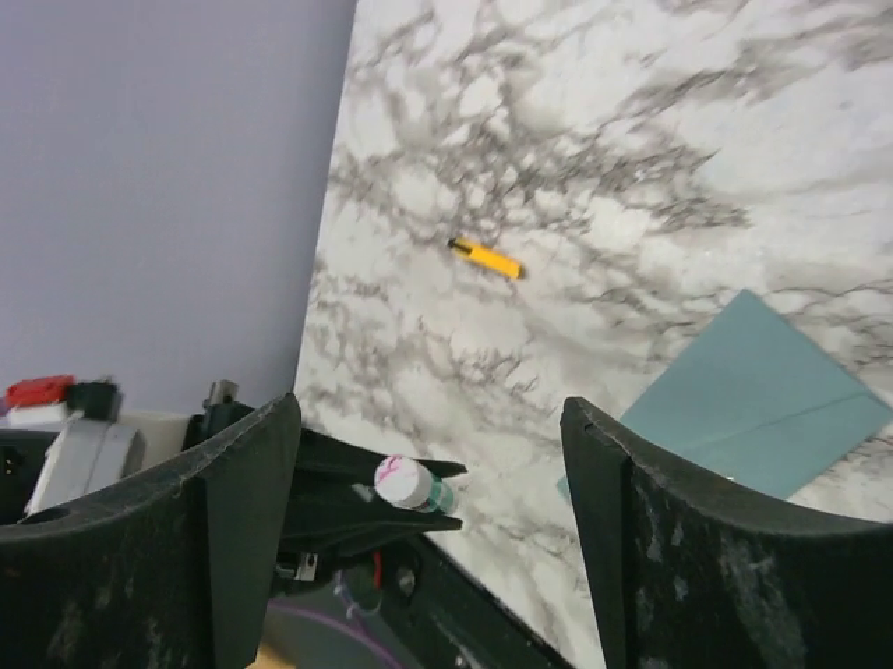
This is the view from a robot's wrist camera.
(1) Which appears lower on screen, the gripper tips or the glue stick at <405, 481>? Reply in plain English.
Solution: In the image, the glue stick at <405, 481> appears lower than the gripper tips.
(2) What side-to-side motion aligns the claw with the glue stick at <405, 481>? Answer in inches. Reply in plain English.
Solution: The lateral move that lines the hand up with the glue stick at <405, 481> is 0.6 in left.
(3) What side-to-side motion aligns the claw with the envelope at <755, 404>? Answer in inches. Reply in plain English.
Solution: The lateral move that lines the hand up with the envelope at <755, 404> is 8.1 in right.
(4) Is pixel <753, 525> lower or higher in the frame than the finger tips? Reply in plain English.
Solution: In the frame, pixel <753, 525> appears lower than the finger tips.
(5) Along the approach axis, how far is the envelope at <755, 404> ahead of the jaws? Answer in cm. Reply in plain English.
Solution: The fingertips would draw even with the envelope at <755, 404> after a forward move of 11.3 cm.
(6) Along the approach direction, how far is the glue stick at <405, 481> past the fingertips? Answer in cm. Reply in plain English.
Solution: The approach-axis offset between the TCP and the glue stick at <405, 481> is 2.6 cm.
